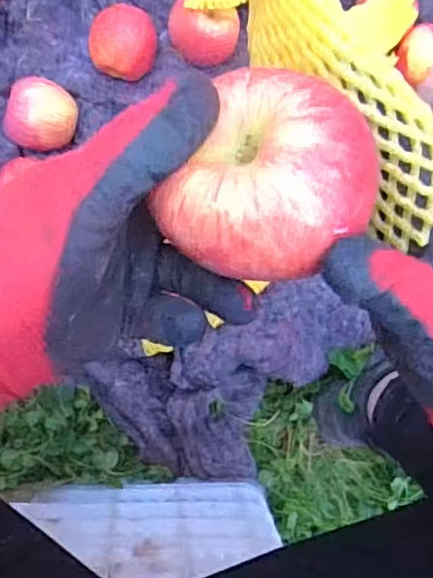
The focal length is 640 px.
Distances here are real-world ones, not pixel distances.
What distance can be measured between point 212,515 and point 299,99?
61.0 centimetres

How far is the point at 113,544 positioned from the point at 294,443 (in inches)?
10.92

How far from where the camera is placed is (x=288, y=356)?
75.1 cm

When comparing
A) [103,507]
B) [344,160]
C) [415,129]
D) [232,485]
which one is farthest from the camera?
[232,485]

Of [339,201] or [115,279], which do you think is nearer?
[339,201]

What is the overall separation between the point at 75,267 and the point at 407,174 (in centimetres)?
13.9

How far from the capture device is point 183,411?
30.39 inches

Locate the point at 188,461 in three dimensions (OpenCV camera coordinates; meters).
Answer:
(-0.034, 0.216, 0.796)

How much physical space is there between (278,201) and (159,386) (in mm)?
596

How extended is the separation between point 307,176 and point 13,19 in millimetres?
667

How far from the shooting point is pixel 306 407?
78.7 cm

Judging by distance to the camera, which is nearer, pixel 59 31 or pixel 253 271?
pixel 253 271

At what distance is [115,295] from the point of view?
0.889 feet

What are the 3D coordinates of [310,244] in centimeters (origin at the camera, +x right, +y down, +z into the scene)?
(3.4, -1.6, 23.0)

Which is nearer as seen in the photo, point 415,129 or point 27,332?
point 27,332

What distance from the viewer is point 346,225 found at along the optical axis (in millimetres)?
232

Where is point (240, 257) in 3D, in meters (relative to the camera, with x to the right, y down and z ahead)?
(0.009, -0.012, 0.239)

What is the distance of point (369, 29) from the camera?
73.5 centimetres

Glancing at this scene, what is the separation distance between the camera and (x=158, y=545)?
2.163ft

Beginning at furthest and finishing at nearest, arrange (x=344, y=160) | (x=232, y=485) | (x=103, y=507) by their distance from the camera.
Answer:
(x=232, y=485)
(x=103, y=507)
(x=344, y=160)

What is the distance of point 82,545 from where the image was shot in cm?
64.4

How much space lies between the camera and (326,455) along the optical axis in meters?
0.83

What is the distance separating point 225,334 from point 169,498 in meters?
0.23
